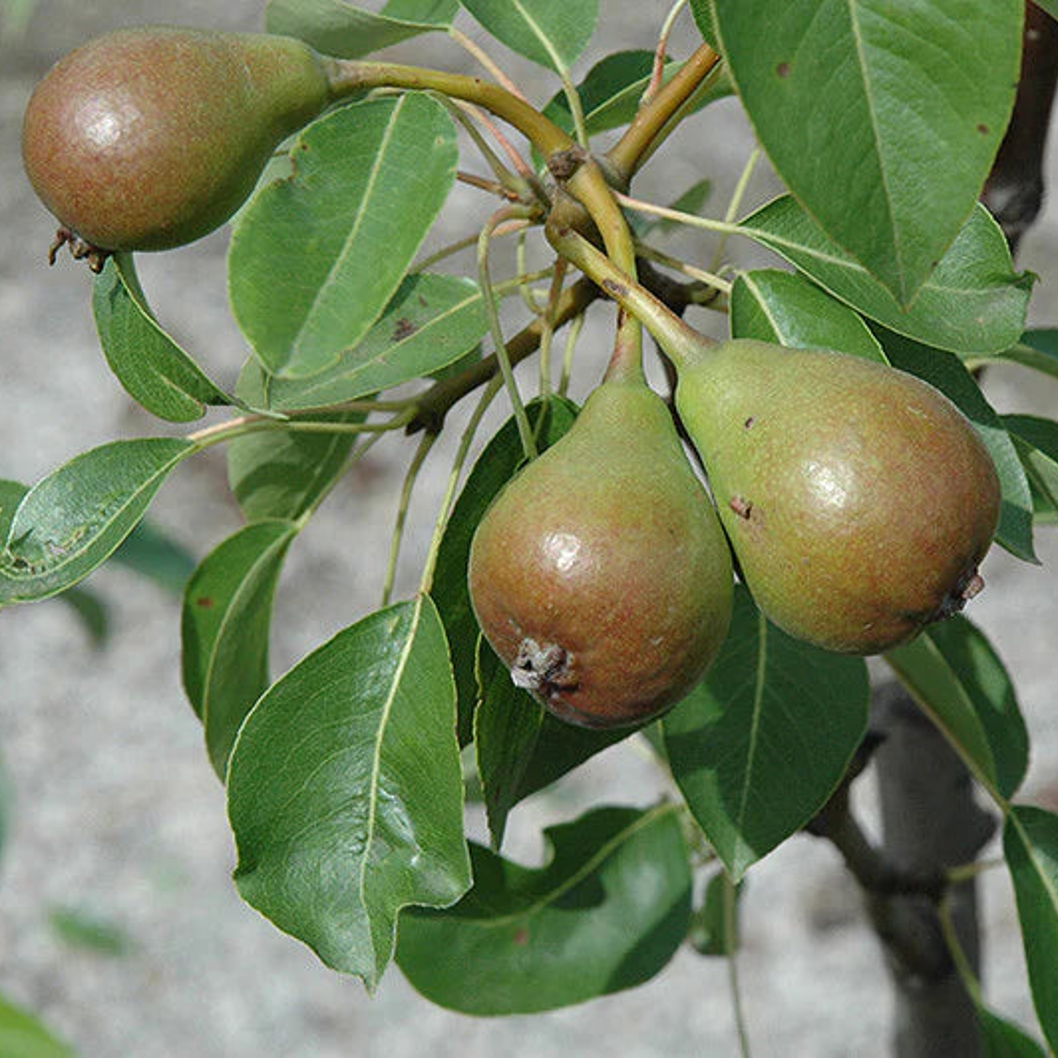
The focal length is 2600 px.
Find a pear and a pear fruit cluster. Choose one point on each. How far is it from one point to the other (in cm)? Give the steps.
Pear: pixel (603, 565), depth ≈ 42.3 cm
Pear fruit cluster: pixel (784, 504), depth ≈ 42.9 cm
Difference in the image plane ≈ 3.1 cm
Depth difference = 42.9 − 42.3 = 0.6 cm
Straight-line distance = √(difference in the image plane² + depth difference²) = √(3.1² + 0.6²) = 3.2 cm
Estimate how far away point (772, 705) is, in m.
0.539
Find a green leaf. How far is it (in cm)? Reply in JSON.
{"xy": [352, 790], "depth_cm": 48.3}
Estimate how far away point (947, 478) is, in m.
0.422
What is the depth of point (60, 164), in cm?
44.6
